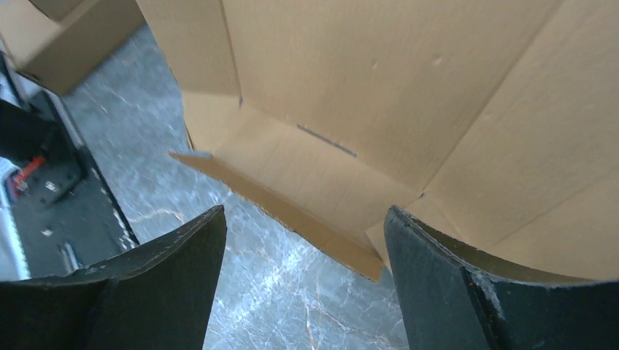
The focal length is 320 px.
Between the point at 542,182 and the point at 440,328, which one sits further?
the point at 542,182

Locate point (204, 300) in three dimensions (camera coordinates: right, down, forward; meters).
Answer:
(-0.038, 0.046, 0.117)

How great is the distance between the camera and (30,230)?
358 millimetres

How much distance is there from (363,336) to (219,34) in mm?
250

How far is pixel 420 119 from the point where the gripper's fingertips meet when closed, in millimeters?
101

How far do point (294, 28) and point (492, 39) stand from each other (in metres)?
0.114

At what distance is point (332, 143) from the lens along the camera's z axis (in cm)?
28.0

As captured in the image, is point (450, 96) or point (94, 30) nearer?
point (450, 96)

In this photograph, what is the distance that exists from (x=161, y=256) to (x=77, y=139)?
0.409 m

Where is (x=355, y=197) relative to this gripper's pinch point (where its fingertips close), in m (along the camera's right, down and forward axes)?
(0.042, 0.001, 0.118)

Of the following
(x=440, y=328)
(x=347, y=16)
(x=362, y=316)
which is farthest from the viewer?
(x=362, y=316)

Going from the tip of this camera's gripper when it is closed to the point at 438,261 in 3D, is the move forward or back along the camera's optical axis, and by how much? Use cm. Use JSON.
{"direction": "back", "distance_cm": 6.2}

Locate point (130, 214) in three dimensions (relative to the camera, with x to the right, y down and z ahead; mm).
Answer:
(-187, 40, 331)

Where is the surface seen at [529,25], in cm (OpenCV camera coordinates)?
(9.3, -6.3, 13.1)

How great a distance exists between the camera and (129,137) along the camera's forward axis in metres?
0.373

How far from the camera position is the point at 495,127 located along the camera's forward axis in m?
0.171

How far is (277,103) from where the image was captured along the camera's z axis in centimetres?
27.6

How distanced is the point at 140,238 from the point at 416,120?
0.282 meters

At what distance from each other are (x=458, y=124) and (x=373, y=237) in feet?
0.359

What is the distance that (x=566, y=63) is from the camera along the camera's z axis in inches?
5.17

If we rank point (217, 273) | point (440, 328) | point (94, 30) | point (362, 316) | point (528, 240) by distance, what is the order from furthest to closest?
point (94, 30)
point (362, 316)
point (528, 240)
point (217, 273)
point (440, 328)

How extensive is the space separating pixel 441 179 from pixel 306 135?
12.3 centimetres

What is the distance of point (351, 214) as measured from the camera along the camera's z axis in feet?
0.862

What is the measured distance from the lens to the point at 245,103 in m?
0.303

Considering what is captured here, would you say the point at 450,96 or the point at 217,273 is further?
the point at 450,96

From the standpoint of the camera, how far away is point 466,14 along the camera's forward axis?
0.141m

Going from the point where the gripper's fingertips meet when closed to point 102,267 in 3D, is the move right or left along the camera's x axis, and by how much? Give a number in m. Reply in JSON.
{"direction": "left", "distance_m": 0.050}
